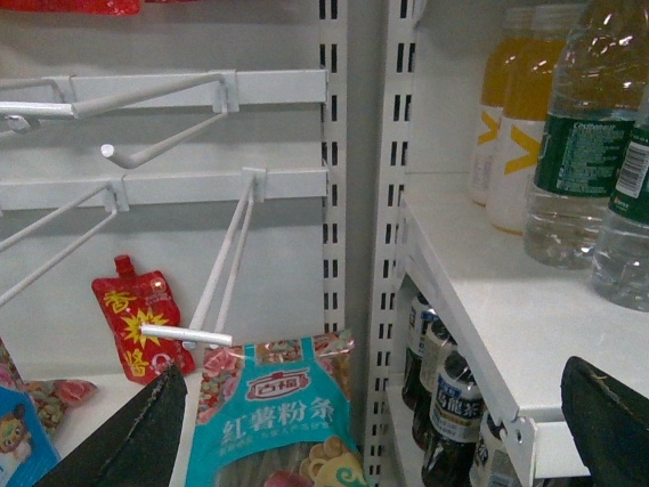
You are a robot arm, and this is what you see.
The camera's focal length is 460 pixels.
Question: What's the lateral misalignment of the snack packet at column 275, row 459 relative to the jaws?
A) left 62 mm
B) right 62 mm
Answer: A

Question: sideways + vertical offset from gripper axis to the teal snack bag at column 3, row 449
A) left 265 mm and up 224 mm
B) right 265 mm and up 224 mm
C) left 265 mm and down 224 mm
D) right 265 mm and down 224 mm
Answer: C

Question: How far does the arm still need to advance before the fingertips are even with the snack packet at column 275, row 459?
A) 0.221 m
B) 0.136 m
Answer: A

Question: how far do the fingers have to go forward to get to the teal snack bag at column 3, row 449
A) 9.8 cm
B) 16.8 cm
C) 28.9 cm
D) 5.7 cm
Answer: B

